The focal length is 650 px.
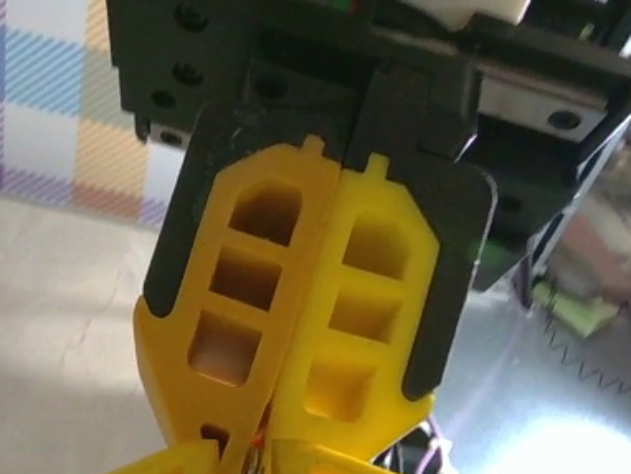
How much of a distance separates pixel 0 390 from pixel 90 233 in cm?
22.8

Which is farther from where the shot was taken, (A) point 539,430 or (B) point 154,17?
(A) point 539,430

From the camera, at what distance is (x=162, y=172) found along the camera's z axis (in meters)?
0.774

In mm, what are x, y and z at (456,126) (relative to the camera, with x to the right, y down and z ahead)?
(24, -19, 114)

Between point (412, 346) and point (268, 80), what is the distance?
5.3 cm

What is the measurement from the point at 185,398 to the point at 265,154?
1.64 inches

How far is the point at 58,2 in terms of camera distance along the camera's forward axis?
2.152 ft

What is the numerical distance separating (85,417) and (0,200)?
0.309 m

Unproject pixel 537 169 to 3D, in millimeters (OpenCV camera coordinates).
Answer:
(46, -14, 142)

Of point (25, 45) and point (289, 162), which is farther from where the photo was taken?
point (25, 45)

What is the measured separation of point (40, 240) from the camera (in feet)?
2.146

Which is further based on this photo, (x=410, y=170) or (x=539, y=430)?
(x=539, y=430)

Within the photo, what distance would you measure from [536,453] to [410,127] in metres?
0.583

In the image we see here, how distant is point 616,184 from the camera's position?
46.17 inches

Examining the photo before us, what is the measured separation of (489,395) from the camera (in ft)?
2.183

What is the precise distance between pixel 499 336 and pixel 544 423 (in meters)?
0.118

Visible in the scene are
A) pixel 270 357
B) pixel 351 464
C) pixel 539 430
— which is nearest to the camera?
pixel 351 464

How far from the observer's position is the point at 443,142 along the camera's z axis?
0.113 meters

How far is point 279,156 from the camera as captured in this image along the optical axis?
0.108 meters

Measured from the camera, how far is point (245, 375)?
0.348 ft

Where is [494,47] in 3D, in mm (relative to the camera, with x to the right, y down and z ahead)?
(34, -37, 129)

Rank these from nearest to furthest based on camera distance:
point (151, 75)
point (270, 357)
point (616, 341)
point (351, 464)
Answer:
point (351, 464) → point (270, 357) → point (151, 75) → point (616, 341)

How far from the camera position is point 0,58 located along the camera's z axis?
0.688 meters
